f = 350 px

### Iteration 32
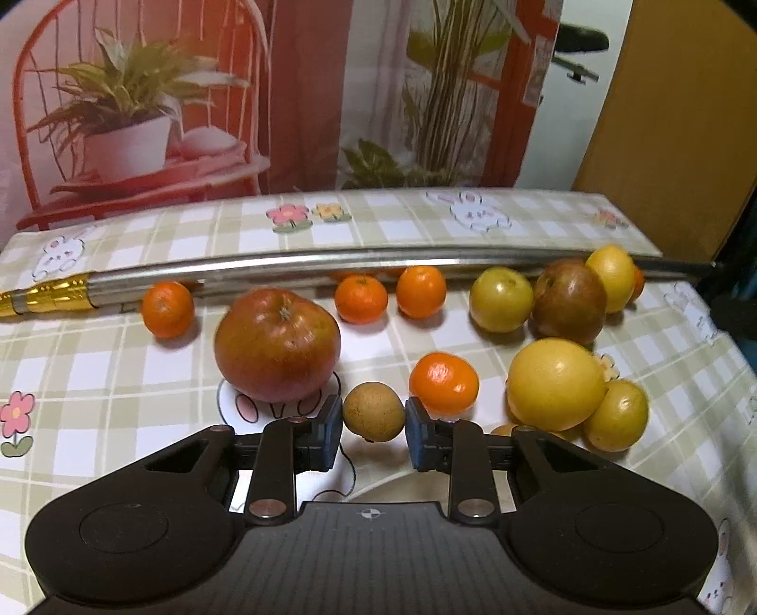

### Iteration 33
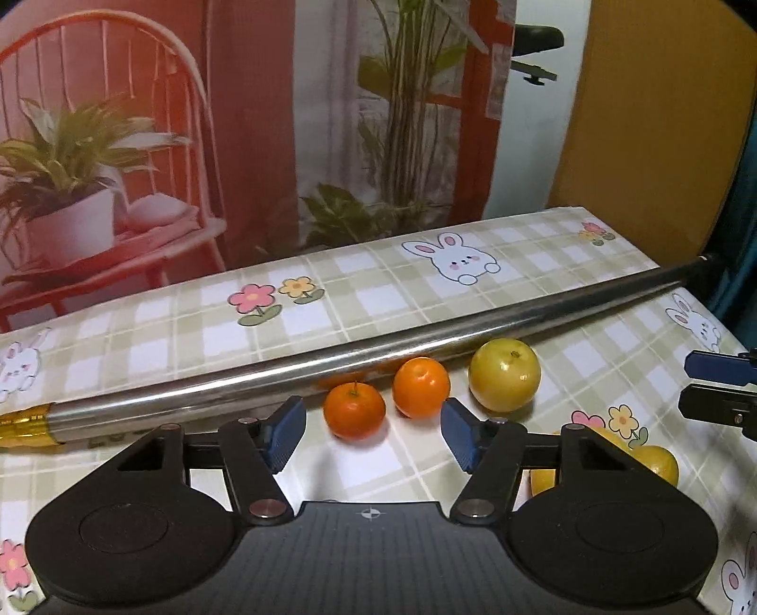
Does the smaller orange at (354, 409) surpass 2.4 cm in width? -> Yes.
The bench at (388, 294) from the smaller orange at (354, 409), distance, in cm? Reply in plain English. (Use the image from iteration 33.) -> The distance is about 12.9 cm.
